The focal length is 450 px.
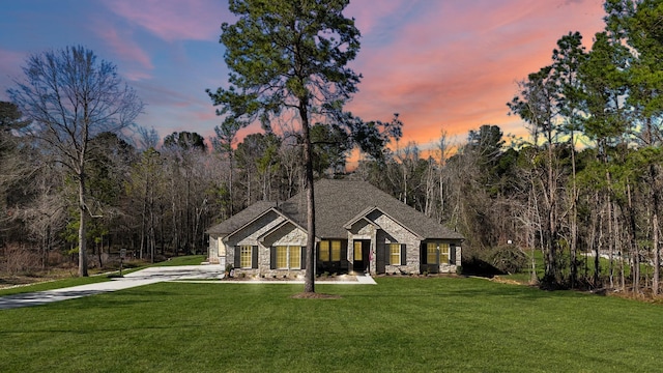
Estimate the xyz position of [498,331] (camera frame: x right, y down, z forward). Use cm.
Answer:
(454, 392, 1235)

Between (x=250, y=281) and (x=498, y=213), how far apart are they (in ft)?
96.3

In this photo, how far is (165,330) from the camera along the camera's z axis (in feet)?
38.9

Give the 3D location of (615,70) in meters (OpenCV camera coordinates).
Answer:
(11.53, -4.68, 18.44)

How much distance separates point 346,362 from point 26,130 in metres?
28.1

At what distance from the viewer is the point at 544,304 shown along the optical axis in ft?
60.2

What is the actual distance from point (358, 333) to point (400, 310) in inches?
181

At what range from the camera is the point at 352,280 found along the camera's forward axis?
28.1 meters

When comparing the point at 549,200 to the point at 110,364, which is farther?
the point at 549,200

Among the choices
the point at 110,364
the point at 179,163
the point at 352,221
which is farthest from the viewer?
the point at 179,163

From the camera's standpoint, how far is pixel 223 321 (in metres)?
13.2

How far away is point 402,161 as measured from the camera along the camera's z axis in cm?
6125

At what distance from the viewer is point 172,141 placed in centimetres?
7725

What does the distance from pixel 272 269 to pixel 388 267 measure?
7.94 meters

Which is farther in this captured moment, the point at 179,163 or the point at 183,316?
the point at 179,163

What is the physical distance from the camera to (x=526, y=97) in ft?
86.7

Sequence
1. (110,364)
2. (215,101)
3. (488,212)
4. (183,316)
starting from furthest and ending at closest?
(488,212) > (215,101) > (183,316) > (110,364)

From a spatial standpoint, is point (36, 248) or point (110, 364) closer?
point (110, 364)

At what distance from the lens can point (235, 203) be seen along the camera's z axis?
60625 mm

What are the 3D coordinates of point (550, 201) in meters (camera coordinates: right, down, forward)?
(12.25, 0.84, 25.42)

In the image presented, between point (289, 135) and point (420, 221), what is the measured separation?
16740 millimetres

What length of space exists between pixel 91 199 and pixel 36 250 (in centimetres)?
1531

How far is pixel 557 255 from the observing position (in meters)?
27.9
